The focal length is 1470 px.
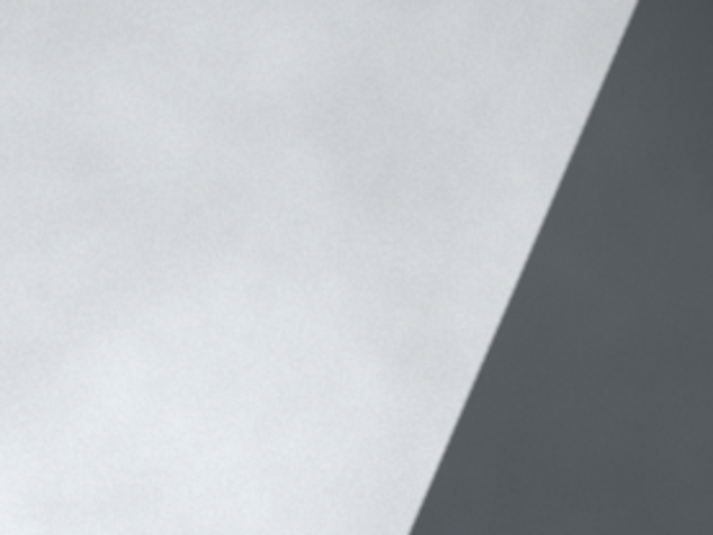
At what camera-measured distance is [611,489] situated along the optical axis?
308 millimetres

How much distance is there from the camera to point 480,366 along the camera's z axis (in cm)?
29.8

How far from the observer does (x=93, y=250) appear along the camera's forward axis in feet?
0.897

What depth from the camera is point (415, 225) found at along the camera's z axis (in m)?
0.290

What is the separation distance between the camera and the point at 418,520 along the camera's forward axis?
0.298m
